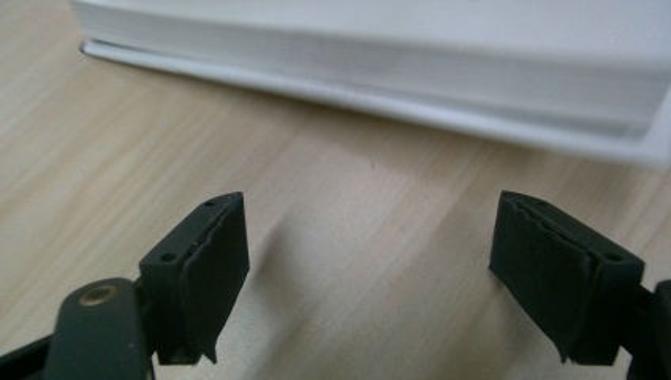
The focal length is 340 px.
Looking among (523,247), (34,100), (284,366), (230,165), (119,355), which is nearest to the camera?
(119,355)

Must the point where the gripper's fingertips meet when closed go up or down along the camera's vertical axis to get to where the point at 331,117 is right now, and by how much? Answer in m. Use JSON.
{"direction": "up", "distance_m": 0.035}

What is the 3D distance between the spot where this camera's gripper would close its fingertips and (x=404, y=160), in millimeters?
24

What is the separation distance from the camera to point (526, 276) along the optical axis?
0.253 feet

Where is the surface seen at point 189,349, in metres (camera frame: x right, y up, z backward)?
(-0.028, -0.030, -0.065)

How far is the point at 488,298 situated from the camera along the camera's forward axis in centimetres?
10.3

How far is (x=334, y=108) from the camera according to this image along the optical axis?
132 millimetres

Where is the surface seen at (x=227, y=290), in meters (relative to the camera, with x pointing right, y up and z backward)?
(-0.025, -0.023, -0.080)

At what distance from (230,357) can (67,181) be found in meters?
0.095

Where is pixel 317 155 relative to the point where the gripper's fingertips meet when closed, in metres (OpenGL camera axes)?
(-0.016, 0.020, -0.012)

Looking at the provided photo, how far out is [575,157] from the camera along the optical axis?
115mm

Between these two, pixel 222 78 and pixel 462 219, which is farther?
pixel 222 78

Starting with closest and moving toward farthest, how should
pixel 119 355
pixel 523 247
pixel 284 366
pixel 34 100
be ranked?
pixel 119 355 < pixel 523 247 < pixel 284 366 < pixel 34 100

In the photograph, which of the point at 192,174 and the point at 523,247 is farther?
the point at 192,174

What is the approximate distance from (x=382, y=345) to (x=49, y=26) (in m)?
0.208

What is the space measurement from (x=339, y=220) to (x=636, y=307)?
77mm

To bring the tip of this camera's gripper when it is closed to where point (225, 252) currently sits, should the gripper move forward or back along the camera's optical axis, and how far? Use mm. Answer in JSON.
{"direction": "back", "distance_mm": 34}

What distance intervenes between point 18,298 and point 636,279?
0.574 ft

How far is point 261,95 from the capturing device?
0.451 ft

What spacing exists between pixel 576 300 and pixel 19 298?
0.545ft

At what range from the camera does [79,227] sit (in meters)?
0.126

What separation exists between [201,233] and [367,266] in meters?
0.057

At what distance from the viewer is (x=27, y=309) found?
11.8 centimetres

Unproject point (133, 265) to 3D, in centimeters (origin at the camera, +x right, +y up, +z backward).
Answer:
(-7.0, -2.6, -11.9)

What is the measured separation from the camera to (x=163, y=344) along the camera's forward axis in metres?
0.065

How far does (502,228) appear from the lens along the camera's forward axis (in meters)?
0.085

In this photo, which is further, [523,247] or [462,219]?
[462,219]
